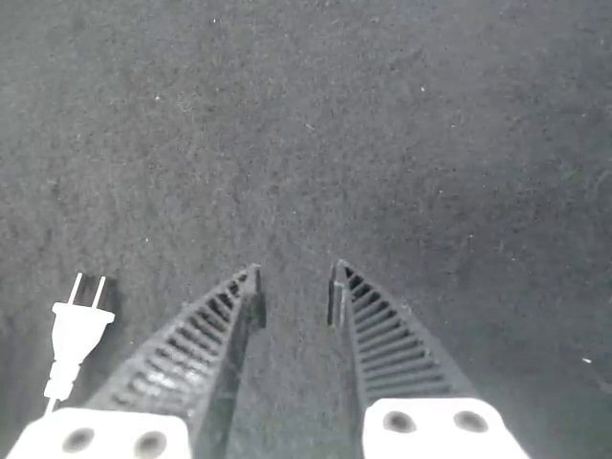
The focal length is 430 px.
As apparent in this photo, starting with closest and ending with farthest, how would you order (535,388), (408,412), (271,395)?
(408,412), (535,388), (271,395)

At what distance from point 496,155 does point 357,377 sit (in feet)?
0.38

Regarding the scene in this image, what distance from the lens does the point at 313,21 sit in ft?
0.65

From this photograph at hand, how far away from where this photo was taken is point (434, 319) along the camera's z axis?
162mm

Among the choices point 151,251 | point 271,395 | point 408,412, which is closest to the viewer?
point 408,412

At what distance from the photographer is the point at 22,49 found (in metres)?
0.24

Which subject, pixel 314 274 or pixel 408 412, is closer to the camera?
pixel 408 412

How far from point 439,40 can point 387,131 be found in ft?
0.14

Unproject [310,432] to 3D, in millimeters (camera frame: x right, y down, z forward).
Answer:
(4, 80, 166)

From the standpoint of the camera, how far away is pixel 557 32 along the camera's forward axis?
6.68 inches

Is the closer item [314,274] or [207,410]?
[207,410]

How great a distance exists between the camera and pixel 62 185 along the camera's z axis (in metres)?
0.21

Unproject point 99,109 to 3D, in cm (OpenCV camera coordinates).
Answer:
(-10.1, -5.7, 21.9)

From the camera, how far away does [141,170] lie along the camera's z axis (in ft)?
0.68

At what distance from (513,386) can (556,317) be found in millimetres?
28

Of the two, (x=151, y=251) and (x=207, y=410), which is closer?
(x=207, y=410)

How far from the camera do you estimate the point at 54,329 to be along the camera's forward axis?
7.64 inches

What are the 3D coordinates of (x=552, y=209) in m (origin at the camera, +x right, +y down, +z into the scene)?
(0.092, -0.005, 0.159)

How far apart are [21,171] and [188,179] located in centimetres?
9.5

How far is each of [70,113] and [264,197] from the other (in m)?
0.12

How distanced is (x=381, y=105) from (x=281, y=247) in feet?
0.24

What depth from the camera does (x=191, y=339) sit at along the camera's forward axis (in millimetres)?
98

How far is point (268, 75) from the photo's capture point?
199 millimetres
